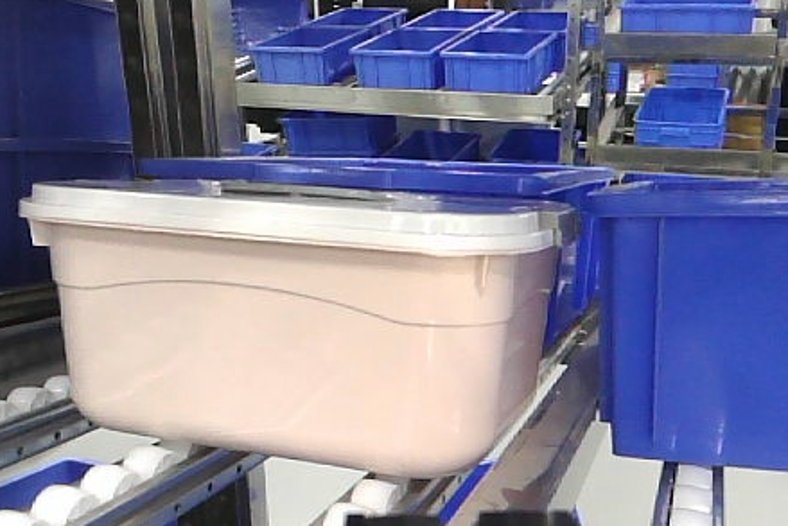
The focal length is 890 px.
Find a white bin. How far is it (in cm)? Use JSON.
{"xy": [361, 333], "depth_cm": 47.4}
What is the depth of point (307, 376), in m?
0.493
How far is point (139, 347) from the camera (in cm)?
52.6
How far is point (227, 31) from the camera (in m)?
0.887
